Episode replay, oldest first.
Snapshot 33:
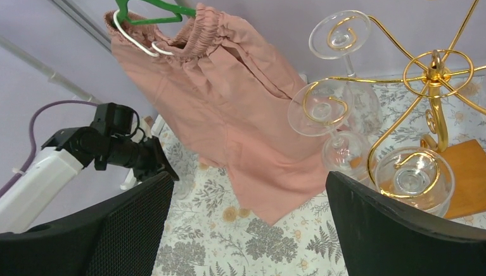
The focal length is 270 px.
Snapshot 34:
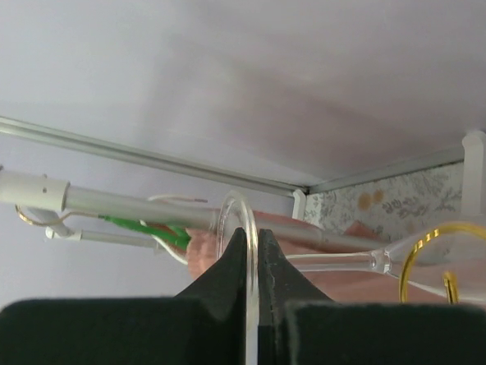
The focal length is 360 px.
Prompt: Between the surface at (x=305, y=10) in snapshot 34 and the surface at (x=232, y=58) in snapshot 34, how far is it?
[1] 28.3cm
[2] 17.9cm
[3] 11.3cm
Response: 3

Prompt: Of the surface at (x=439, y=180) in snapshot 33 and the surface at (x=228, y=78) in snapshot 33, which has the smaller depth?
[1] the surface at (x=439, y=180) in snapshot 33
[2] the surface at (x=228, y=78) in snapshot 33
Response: 1

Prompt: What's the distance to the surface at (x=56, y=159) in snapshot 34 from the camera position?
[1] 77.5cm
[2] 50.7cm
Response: 1

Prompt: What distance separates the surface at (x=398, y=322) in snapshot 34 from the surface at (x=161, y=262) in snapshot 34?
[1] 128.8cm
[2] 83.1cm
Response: 2

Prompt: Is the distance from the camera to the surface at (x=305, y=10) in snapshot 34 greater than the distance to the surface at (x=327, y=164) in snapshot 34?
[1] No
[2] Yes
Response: 1

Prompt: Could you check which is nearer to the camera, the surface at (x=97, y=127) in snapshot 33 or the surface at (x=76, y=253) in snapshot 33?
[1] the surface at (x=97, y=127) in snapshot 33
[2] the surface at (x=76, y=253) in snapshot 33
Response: 2

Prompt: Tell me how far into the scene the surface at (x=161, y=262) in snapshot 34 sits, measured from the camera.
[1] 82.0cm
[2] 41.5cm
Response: 1

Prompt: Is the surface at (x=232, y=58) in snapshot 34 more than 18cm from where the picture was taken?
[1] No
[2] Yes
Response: 2

